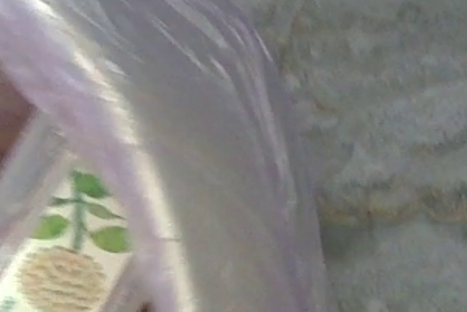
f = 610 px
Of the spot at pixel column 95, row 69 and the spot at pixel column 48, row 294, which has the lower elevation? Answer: spot at pixel column 48, row 294
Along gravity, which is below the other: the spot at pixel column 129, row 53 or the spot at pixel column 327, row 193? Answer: spot at pixel column 327, row 193
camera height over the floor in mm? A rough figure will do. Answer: 392
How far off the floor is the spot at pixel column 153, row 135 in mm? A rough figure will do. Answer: 299
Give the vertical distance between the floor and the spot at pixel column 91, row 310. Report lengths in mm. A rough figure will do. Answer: 234
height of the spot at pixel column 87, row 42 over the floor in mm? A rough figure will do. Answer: 303
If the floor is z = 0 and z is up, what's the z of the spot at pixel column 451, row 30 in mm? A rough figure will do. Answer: 0
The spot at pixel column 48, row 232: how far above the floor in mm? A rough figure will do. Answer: 251
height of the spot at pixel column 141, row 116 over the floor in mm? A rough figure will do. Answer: 299
